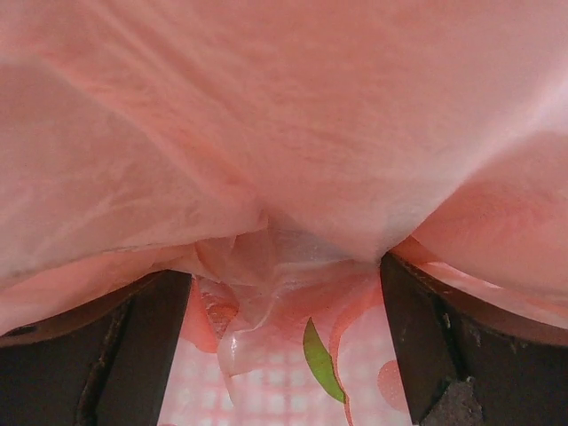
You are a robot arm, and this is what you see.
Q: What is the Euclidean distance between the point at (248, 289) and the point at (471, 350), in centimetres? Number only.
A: 8.3
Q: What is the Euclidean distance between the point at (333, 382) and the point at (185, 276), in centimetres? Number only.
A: 7.8
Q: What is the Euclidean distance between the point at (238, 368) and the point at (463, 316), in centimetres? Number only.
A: 10.2
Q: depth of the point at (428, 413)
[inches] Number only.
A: 3.8
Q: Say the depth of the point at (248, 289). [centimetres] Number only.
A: 13.6
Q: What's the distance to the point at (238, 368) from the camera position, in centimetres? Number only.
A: 14.9
